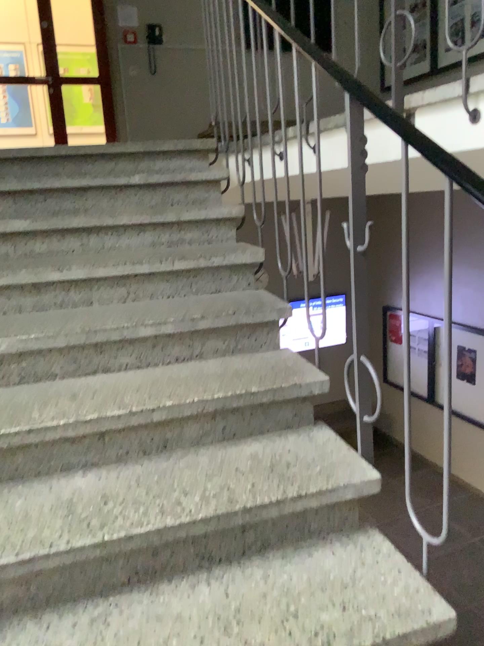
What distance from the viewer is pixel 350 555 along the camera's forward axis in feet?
4.17

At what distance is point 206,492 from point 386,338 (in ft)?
1.87

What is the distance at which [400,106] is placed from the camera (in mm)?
1895

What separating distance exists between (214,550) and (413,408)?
1.91 ft

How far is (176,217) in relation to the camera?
2326 mm

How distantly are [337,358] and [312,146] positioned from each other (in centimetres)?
109

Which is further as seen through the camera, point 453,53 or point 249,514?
point 453,53

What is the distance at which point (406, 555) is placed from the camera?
4.11 ft

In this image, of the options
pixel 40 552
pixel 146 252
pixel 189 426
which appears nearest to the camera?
pixel 40 552

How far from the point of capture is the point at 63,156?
2.67 m

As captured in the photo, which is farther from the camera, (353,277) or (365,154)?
(365,154)

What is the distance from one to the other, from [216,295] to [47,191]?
113 cm

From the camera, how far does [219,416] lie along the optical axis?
153 centimetres

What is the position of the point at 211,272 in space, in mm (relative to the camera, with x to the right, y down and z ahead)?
(-115, -171, 2107)

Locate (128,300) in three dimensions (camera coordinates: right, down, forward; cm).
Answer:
(-40, -5, 189)

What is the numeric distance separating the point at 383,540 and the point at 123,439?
73 centimetres

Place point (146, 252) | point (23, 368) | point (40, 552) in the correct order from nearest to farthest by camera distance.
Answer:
1. point (40, 552)
2. point (23, 368)
3. point (146, 252)

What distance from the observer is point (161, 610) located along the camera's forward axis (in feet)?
3.75

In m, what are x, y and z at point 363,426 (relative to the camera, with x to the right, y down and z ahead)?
(0.32, 0.29, 1.42)

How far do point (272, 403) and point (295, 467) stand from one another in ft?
0.76

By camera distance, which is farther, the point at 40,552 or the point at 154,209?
the point at 154,209

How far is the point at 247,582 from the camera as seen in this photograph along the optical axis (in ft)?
3.96

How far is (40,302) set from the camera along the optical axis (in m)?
1.91
